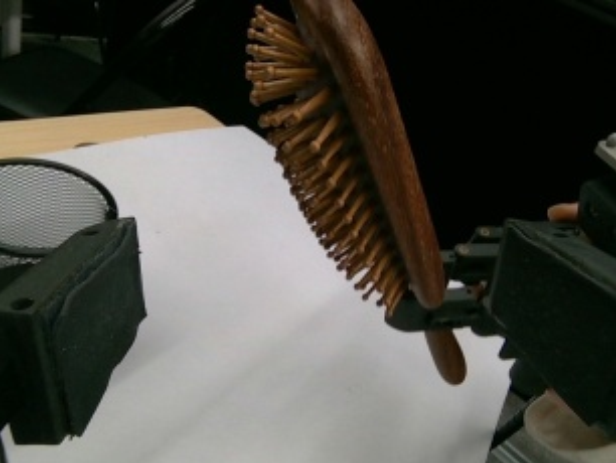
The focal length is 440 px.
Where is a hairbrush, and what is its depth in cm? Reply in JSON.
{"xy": [329, 119], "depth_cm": 13.7}
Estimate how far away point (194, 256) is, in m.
0.420
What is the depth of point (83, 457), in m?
0.253
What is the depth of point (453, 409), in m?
0.396
